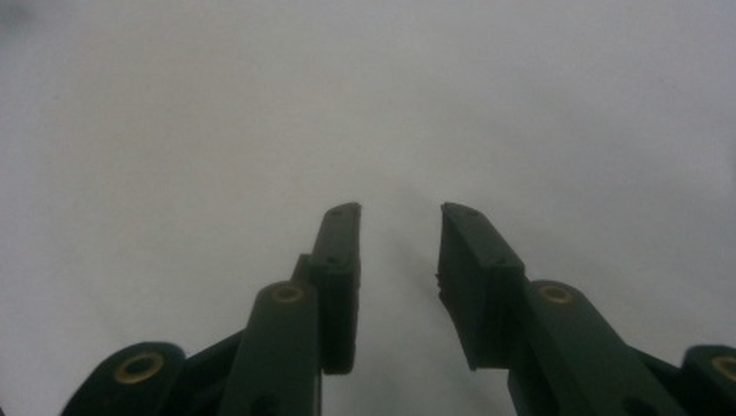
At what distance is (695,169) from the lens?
13.5 cm

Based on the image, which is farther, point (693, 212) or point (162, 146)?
point (162, 146)

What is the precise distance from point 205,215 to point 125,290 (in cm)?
4.4

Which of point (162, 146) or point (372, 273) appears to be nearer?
point (372, 273)

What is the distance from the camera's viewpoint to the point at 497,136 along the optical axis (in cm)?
15.1

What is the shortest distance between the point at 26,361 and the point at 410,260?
159 millimetres

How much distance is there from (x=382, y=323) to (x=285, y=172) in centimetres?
7.4

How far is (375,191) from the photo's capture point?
15.2 cm

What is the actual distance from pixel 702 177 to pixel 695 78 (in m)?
0.042

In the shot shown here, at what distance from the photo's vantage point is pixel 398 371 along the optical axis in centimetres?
12.9

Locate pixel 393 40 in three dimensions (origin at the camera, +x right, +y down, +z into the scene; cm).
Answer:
(1.2, -7.7, 17.4)

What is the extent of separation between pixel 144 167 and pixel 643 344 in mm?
208

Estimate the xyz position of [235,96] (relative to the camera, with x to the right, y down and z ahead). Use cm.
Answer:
(-6.2, -5.3, 17.8)

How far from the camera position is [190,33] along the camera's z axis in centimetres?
19.6

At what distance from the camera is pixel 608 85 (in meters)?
0.150

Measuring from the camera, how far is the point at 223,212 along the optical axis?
0.159m

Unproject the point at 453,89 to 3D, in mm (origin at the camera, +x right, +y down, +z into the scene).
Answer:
(37, -51, 161)

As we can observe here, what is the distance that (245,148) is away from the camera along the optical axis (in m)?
0.168

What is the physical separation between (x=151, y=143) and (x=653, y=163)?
211mm

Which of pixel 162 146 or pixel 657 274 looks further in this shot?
pixel 162 146

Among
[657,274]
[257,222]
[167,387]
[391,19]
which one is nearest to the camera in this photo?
[167,387]

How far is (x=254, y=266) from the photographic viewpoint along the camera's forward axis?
150 mm

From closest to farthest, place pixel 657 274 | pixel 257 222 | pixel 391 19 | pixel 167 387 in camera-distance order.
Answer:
pixel 167 387, pixel 657 274, pixel 257 222, pixel 391 19
